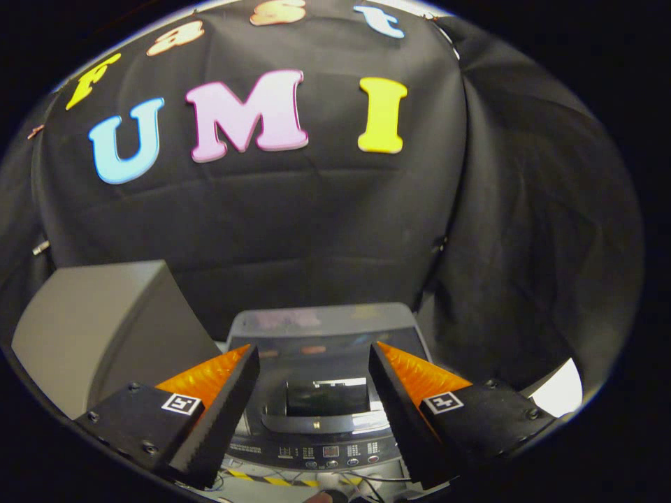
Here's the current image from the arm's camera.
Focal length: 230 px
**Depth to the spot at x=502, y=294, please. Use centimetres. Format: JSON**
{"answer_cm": 61.5}

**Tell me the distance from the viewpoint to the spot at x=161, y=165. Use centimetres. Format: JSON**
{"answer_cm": 49.9}

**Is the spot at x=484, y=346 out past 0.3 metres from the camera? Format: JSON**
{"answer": true}

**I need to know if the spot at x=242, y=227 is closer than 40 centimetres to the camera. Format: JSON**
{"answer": false}

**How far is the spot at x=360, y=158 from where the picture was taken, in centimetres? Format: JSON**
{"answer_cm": 64.4}

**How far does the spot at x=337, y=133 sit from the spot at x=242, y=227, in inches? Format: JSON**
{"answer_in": 17.4}

